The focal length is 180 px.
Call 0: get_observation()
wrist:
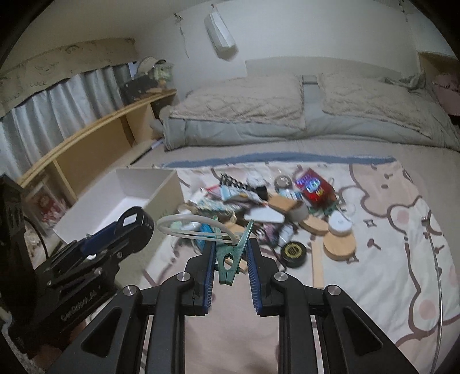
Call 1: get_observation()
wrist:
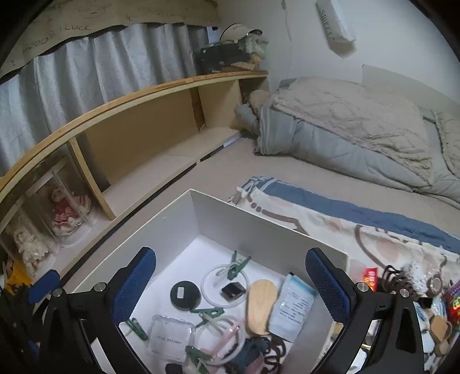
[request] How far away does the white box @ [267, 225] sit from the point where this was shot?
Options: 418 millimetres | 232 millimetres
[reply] 232 millimetres
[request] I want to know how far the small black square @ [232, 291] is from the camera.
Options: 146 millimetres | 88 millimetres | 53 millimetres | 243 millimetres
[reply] 243 millimetres
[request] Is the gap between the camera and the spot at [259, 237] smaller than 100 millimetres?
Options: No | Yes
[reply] No
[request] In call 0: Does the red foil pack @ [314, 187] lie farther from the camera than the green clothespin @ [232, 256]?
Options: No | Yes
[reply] Yes
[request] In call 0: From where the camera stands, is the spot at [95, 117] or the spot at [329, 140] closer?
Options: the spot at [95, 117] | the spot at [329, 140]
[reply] the spot at [329, 140]
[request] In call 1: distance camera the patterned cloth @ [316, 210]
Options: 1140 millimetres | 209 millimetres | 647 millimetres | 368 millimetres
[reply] 368 millimetres
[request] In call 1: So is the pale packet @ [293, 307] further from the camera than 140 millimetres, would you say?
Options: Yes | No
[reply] Yes
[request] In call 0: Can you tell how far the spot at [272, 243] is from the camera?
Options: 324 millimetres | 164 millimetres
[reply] 324 millimetres
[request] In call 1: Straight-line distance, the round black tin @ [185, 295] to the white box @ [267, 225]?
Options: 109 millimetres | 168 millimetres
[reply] 168 millimetres
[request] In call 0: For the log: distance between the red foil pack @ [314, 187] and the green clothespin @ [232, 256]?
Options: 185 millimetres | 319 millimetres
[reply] 319 millimetres
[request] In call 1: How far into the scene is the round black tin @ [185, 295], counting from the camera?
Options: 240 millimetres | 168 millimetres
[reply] 240 millimetres
